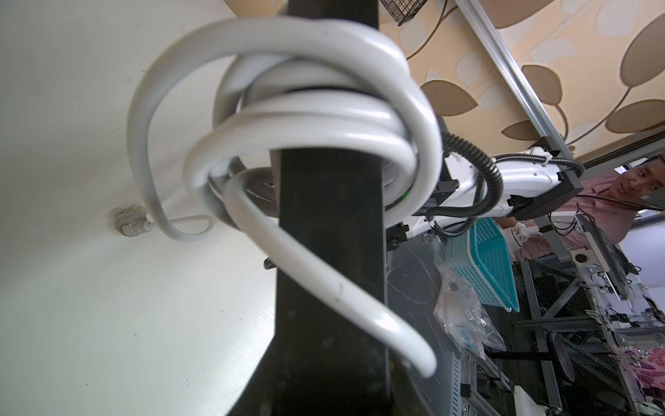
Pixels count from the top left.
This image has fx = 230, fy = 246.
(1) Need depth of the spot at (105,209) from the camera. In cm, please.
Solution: 31.7
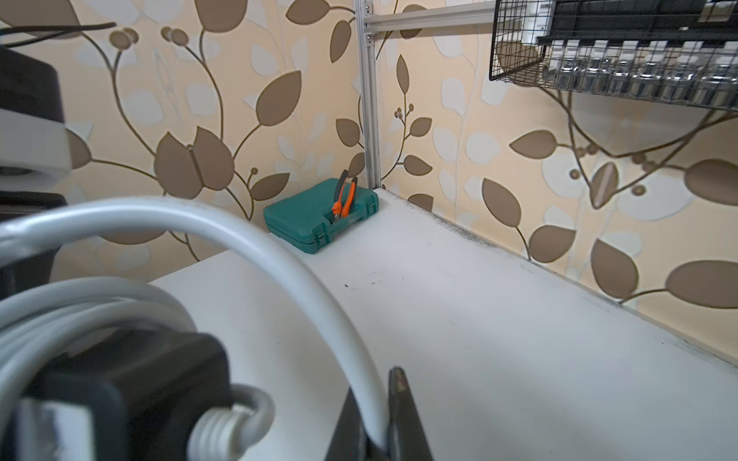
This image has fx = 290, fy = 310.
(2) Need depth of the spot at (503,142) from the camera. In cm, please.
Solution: 55.9
